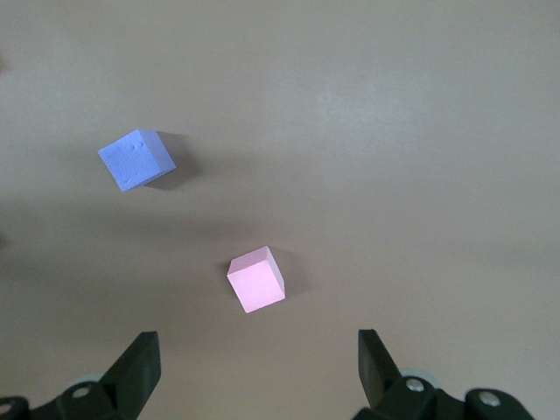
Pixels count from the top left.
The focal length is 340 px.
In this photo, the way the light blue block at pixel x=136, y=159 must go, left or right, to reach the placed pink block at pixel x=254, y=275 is right.
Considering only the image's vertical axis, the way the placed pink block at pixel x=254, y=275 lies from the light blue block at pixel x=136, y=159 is down.
